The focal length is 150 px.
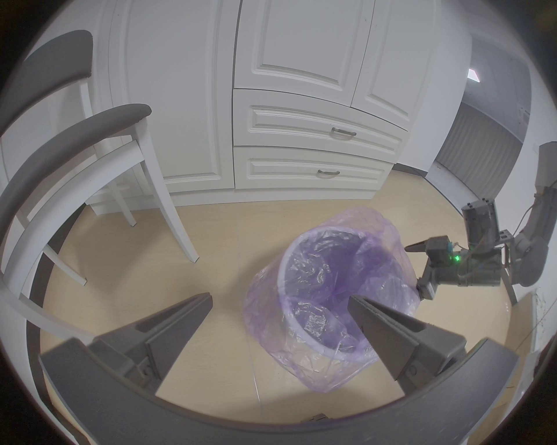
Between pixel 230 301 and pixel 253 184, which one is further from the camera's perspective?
pixel 253 184

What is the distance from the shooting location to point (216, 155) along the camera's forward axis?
47.4 centimetres

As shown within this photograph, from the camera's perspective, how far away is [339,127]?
0.472 meters

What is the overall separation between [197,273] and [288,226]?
375mm

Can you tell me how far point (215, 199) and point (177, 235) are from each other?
31.0 cm

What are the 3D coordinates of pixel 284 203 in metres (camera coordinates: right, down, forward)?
(0.028, -0.096, 0.705)

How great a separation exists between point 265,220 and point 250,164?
9.06 inches

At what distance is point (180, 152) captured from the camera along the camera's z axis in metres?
0.429

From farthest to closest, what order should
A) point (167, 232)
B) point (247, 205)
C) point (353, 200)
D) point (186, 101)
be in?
point (353, 200)
point (247, 205)
point (167, 232)
point (186, 101)

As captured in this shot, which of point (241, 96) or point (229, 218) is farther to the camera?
point (229, 218)

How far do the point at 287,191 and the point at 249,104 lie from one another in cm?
39.1

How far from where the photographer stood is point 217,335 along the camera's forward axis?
0.312 metres

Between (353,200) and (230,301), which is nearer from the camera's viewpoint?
(230,301)

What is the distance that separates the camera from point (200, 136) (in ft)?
1.353

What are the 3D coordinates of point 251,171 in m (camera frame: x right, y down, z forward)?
(-0.103, -0.201, 0.555)

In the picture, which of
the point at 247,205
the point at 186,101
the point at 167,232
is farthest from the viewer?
the point at 247,205

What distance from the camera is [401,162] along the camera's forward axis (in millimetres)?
1310

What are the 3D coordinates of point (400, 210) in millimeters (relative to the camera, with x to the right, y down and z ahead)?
(827, -90, 835)

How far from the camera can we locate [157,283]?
370mm

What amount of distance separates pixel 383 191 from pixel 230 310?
3.928 ft

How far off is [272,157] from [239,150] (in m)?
0.123

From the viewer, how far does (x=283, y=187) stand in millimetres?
645

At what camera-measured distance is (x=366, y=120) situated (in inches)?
18.00
